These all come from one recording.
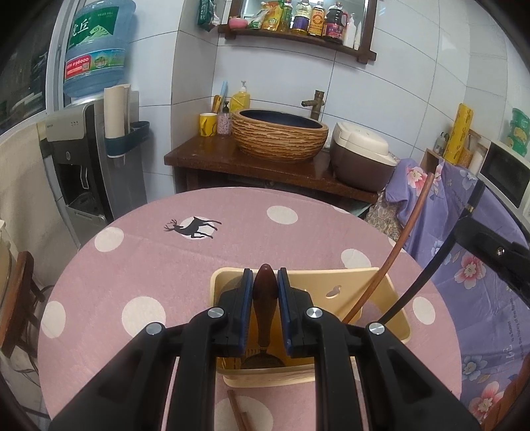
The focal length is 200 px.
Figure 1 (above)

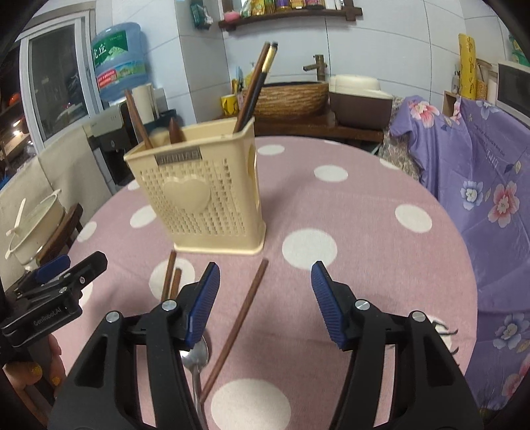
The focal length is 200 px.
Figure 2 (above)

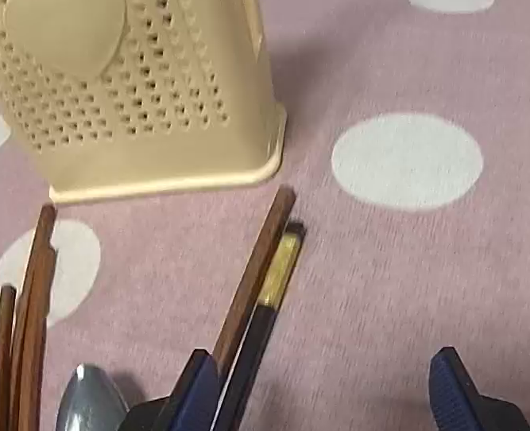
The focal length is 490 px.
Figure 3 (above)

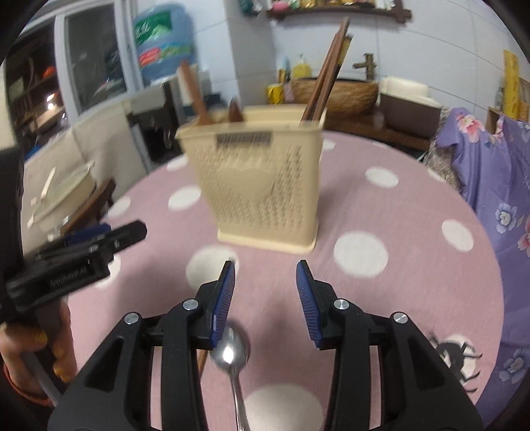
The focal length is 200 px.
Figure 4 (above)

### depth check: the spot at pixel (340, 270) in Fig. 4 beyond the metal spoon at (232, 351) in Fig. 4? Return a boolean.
True

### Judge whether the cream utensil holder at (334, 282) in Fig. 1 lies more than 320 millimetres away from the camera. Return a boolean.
False

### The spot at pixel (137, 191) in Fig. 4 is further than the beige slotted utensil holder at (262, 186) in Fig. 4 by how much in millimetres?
240

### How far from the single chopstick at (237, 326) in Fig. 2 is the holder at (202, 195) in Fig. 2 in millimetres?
139

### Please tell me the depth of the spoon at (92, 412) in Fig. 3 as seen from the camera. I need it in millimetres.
146

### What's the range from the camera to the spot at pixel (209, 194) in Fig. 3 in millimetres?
233

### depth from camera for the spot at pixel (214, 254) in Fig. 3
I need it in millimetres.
207

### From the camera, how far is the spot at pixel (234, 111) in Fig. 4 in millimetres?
203

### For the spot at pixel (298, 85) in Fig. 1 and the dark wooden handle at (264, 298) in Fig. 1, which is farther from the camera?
spot at pixel (298, 85) in Fig. 1

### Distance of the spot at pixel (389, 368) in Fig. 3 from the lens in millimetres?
154

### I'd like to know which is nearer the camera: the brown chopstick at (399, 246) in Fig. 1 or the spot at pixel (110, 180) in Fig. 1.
brown chopstick at (399, 246) in Fig. 1

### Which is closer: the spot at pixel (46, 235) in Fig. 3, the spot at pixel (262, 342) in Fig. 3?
spot at pixel (262, 342) in Fig. 3

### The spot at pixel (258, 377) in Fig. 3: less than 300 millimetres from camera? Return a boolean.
True

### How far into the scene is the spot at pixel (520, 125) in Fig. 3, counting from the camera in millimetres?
221

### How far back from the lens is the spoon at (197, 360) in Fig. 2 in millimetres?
148

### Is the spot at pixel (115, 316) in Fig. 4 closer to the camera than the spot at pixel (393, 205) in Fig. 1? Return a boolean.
True

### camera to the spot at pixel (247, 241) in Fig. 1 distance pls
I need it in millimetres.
379

